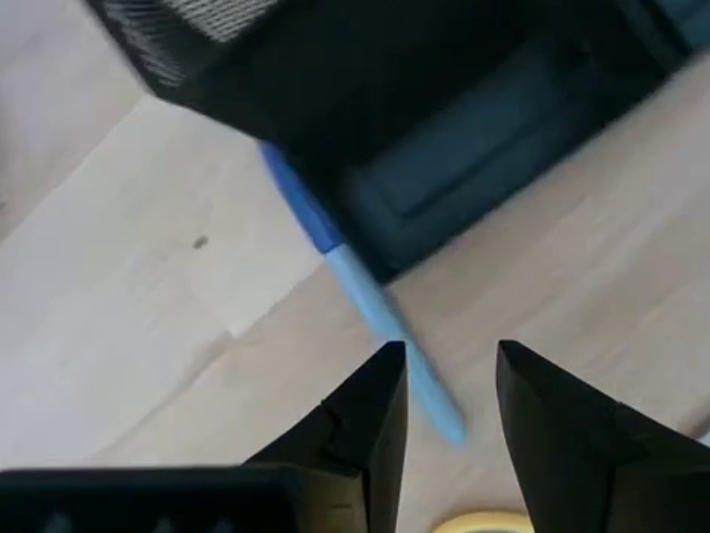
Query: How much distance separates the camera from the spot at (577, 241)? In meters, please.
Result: 0.171 meters.
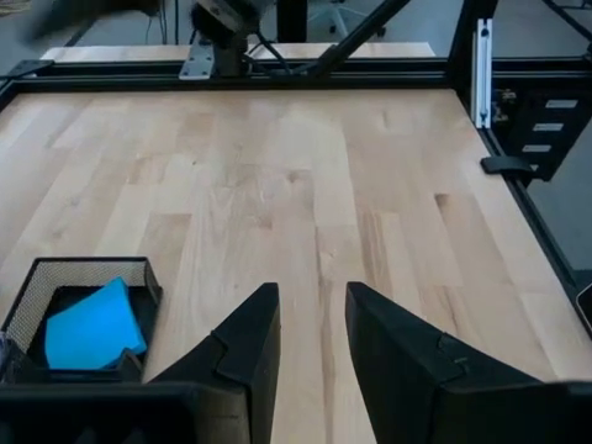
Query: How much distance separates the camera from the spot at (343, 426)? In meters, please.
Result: 0.301 meters.
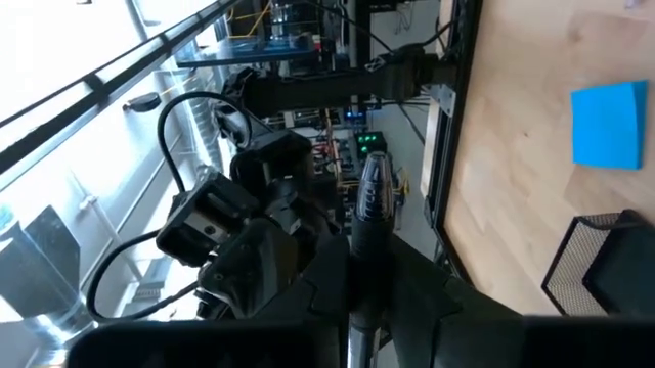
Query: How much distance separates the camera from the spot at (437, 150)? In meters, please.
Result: 0.737 meters.
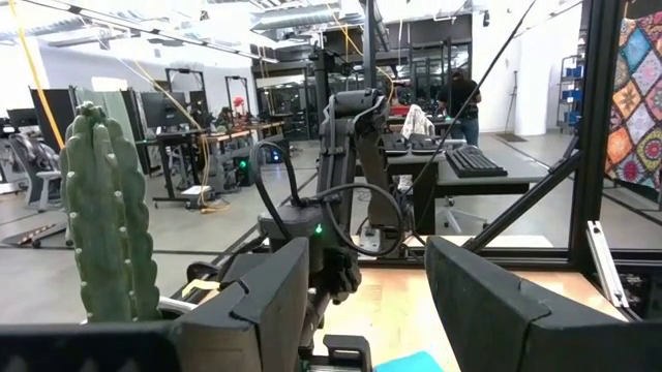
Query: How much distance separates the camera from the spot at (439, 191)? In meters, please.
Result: 1.164 meters.
